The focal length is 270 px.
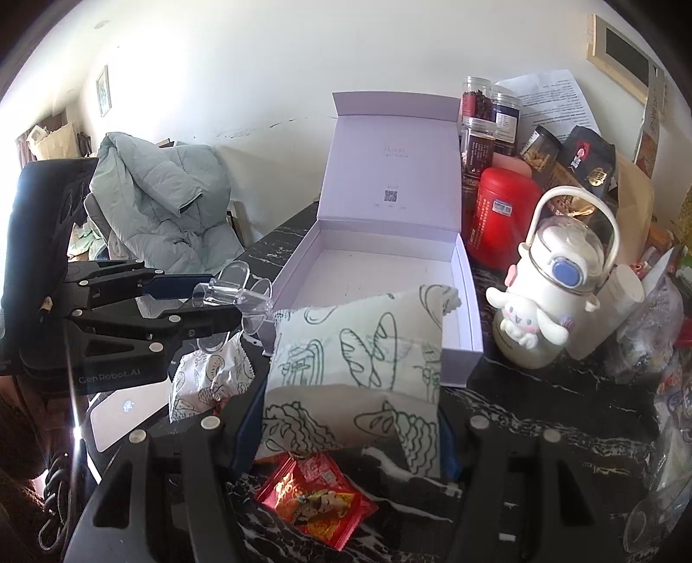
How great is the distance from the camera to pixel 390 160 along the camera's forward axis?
391mm

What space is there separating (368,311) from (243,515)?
0.214 m

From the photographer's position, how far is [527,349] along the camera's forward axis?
22.1 cm

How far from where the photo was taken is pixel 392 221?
1.256ft

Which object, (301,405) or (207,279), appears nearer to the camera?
(301,405)

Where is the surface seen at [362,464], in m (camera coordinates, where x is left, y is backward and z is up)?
(-0.016, -0.199, -0.143)

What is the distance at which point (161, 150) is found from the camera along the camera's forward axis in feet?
2.107

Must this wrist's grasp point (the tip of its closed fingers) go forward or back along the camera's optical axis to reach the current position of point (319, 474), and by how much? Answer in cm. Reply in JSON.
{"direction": "forward", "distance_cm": 5.8}

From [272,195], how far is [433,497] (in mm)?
888

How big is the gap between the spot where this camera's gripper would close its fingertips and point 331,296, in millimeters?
230

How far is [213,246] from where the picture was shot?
855mm

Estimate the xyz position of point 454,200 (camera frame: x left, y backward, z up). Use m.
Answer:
(-0.171, -0.366, 0.154)

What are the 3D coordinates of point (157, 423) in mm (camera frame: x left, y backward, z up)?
(208, -218, -137)

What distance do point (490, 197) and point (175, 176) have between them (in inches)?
33.11

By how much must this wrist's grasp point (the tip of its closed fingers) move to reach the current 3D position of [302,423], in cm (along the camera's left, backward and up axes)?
(1.6, 4.4, -0.7)

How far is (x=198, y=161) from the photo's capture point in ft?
2.433

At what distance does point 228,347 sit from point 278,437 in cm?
17.7

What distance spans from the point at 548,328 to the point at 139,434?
0.901ft

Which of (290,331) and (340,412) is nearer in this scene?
(340,412)

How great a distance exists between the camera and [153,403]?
22.8 centimetres

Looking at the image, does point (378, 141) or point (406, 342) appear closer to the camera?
point (406, 342)

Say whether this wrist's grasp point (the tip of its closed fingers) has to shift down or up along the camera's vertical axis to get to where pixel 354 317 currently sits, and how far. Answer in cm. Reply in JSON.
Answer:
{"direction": "up", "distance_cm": 3.0}

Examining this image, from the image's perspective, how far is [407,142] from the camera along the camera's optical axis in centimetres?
38.8

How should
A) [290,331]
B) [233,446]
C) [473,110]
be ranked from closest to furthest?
[233,446]
[290,331]
[473,110]

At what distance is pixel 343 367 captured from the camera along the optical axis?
82mm

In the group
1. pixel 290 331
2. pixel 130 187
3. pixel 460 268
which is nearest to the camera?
pixel 290 331

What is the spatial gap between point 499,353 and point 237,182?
0.953 m
